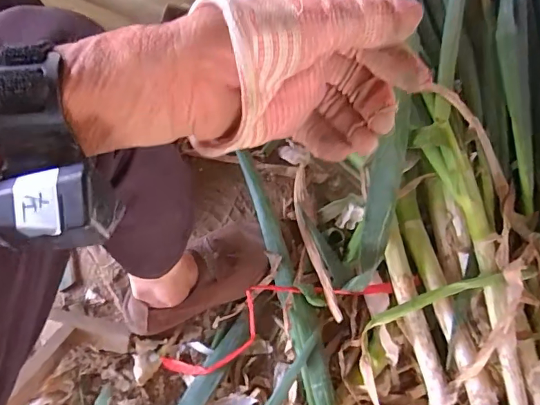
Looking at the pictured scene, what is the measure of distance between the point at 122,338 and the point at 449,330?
432 mm

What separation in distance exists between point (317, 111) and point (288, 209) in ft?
1.33

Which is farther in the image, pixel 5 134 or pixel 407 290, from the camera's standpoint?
pixel 407 290

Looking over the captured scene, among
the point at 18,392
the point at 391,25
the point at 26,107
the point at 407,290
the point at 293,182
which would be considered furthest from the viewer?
the point at 293,182

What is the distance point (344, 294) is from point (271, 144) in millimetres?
249

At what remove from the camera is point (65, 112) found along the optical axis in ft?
0.66

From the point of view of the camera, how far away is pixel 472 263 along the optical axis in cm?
58.0

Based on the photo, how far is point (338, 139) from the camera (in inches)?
10.31

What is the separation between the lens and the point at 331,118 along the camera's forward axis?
0.876 ft

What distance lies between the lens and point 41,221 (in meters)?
0.19

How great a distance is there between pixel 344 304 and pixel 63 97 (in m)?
0.51

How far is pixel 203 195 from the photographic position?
0.70m

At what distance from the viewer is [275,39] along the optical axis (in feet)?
0.66

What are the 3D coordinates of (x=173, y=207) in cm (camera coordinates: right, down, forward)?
(-8.4, 0.5, 39.6)

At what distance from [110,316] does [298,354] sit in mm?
271

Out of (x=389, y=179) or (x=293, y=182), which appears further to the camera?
(x=293, y=182)

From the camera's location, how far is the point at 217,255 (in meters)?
0.60

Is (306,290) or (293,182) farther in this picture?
(293,182)

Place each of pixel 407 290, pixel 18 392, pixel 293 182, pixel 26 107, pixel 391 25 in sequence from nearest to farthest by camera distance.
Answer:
pixel 26 107 → pixel 391 25 → pixel 18 392 → pixel 407 290 → pixel 293 182

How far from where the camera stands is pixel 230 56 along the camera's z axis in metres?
0.20

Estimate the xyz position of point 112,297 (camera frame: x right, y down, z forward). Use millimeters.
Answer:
(-226, 136, 647)

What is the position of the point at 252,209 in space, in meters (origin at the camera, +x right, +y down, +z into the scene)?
(-0.027, 0.011, 0.692)

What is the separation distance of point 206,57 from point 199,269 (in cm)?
43.5
